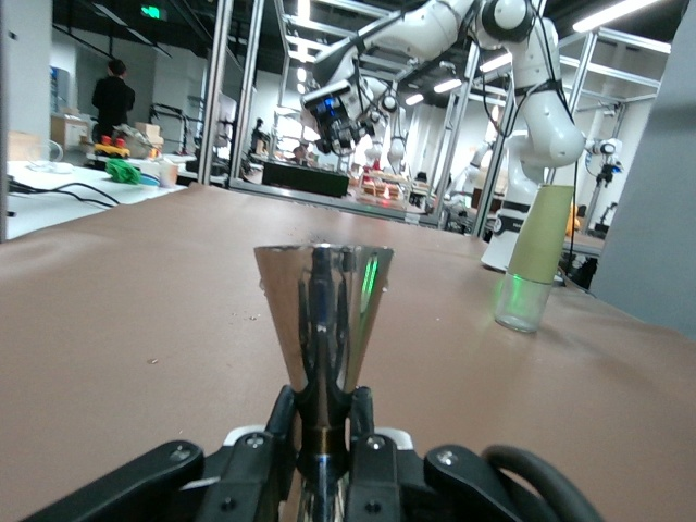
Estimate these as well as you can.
What's the camera depth reading for the surface at column 523, row 201? I need it in centimetres. Round it. Answer in JSON. Answer: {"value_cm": 108}
What's the distance between the jigger near column 322, row 305 and the surface at column 353, row 420? I need it in centimetres. Round it. Answer in JSON. Answer: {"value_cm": 4}
Please verify whether the lens is less than 100cm from the surface at column 215, row 322. Answer in JSON. Answer: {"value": true}
